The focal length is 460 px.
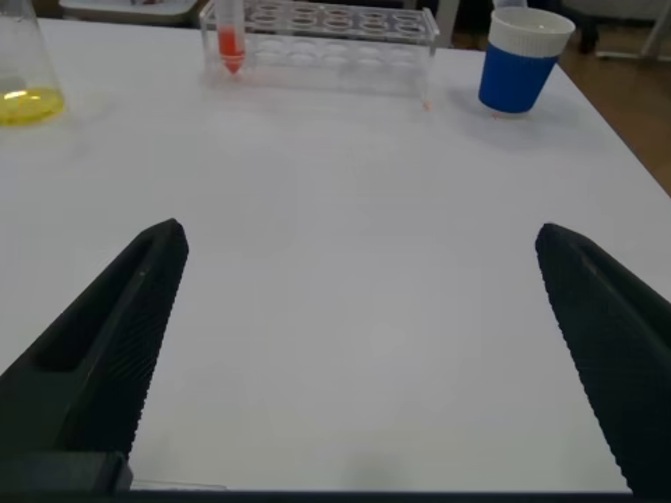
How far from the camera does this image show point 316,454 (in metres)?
0.222

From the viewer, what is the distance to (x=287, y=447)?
22.3 cm

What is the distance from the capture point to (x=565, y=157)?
442 millimetres

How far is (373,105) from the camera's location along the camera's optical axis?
1.621 ft

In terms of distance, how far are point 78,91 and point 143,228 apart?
0.806 ft

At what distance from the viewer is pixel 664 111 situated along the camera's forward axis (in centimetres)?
226.4

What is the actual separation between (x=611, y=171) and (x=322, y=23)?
13.12 inches

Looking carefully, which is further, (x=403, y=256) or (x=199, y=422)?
(x=403, y=256)

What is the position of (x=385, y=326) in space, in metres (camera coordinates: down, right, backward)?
(0.046, 0.031, -0.282)

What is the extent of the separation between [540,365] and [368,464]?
12.1cm

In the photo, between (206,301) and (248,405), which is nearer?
(248,405)

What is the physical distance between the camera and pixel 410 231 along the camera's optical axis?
1.141 ft

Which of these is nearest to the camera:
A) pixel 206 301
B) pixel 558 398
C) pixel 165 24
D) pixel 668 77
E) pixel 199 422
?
pixel 199 422

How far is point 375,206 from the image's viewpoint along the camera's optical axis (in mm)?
366

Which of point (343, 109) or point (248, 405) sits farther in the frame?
point (343, 109)

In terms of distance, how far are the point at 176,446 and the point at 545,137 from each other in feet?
1.438

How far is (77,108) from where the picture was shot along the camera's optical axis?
17.67 inches

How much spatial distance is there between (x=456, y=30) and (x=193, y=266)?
3.141m

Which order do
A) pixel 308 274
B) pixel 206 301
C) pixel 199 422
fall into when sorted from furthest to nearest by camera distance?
pixel 308 274, pixel 206 301, pixel 199 422

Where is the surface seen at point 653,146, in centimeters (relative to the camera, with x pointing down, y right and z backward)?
(-46.0, 138.8, -199.1)

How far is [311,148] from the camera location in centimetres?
42.3

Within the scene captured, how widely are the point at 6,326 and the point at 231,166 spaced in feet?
0.672

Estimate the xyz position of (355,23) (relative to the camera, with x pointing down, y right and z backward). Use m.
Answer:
(-0.247, 0.022, -0.491)
